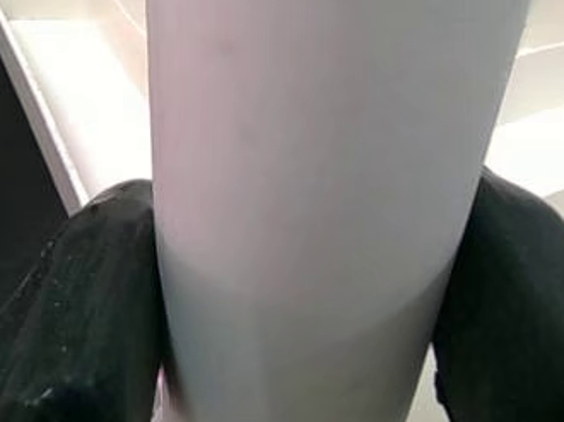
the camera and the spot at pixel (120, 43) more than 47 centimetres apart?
No

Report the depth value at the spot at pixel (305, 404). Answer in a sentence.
In this image, the depth of the spot at pixel (305, 404) is roughly 8 centimetres.

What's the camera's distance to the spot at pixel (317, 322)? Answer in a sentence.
The camera is separated from the spot at pixel (317, 322) by 7 centimetres.

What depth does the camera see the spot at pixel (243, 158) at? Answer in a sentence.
The spot at pixel (243, 158) has a depth from the camera of 6 centimetres.

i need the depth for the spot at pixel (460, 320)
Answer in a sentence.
The range from the camera to the spot at pixel (460, 320) is 8 centimetres.

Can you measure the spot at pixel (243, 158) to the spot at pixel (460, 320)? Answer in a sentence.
Taking depth into account, the spot at pixel (243, 158) and the spot at pixel (460, 320) are 3 centimetres apart.

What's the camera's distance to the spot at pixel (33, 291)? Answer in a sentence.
The spot at pixel (33, 291) appears at a camera distance of 7 centimetres.

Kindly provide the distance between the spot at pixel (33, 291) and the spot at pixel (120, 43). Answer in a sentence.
In the real scene, the spot at pixel (33, 291) and the spot at pixel (120, 43) are separated by 24 centimetres, point to point.

